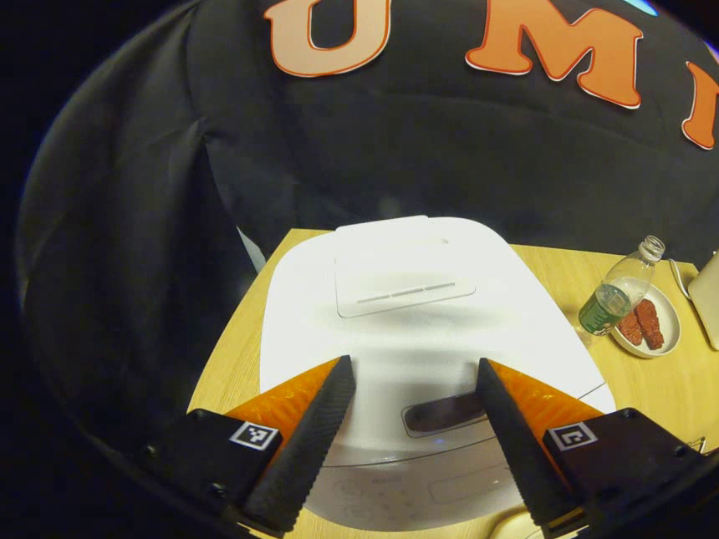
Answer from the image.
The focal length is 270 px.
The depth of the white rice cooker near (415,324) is 17.2 centimetres.
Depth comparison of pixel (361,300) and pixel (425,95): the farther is pixel (425,95).
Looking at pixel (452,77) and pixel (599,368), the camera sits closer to pixel (599,368).
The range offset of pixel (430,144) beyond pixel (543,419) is 38.0 centimetres.
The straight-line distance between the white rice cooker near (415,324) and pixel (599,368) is 32.8 centimetres.
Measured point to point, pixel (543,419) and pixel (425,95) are 51.9 centimetres apart.
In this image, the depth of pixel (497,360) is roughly 13.7 centimetres.
